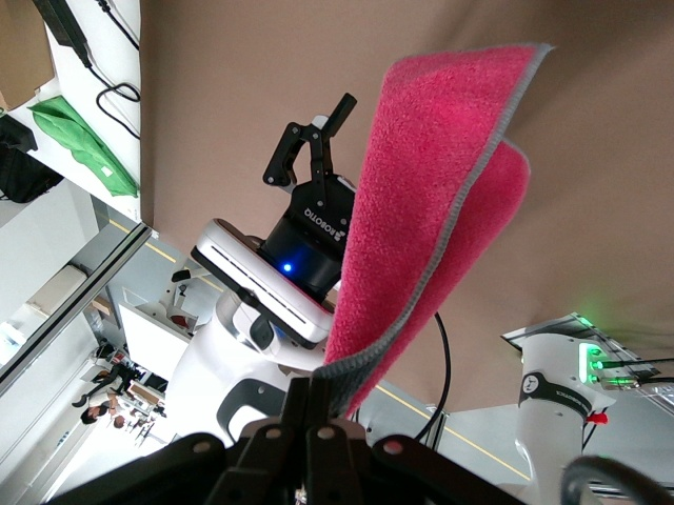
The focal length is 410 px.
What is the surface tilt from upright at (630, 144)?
Around 90 deg

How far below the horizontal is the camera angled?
Around 32 deg

